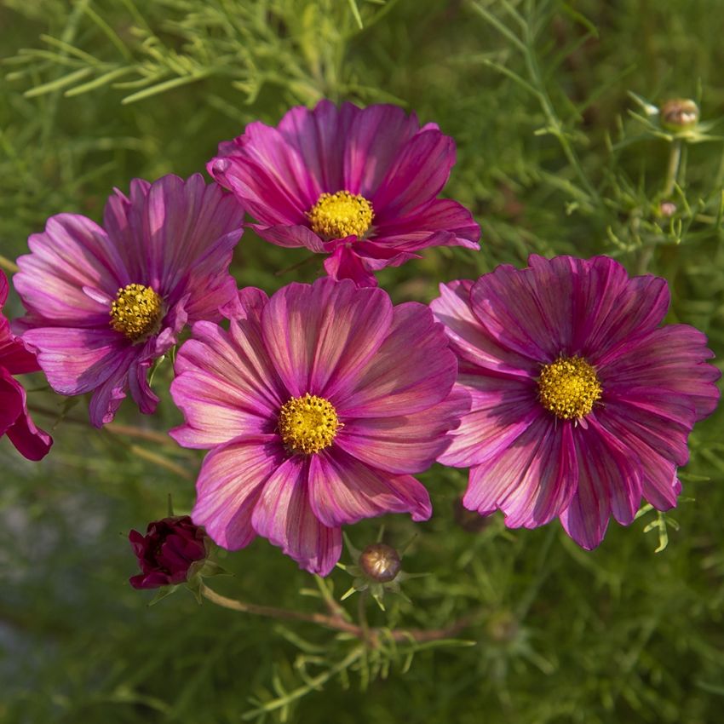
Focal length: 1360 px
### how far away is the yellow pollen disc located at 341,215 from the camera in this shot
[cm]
34.3 cm or so.

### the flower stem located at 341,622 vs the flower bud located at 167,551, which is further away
Looks like the flower stem.

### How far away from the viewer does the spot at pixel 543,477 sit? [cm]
Roughly 32.0 cm from the viewpoint.

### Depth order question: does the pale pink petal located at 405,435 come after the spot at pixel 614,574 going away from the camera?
no

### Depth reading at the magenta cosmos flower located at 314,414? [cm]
The magenta cosmos flower located at 314,414 sits about 32.5 cm away.

